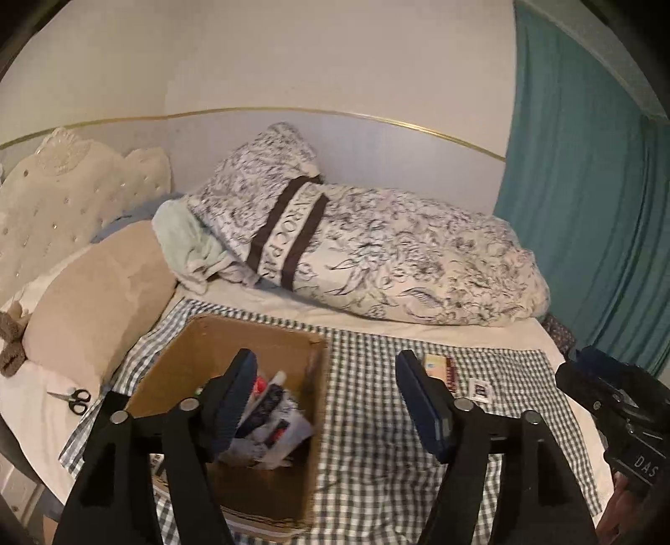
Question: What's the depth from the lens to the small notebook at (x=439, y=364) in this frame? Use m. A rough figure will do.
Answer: 0.51 m

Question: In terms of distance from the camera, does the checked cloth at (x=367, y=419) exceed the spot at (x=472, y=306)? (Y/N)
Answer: N

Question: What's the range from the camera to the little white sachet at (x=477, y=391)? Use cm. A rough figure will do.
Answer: 47 cm

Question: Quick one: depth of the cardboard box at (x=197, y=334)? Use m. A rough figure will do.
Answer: 0.38 m

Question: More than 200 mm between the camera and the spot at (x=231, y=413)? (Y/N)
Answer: N

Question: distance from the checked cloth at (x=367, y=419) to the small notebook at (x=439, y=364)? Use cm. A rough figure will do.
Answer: 21 cm

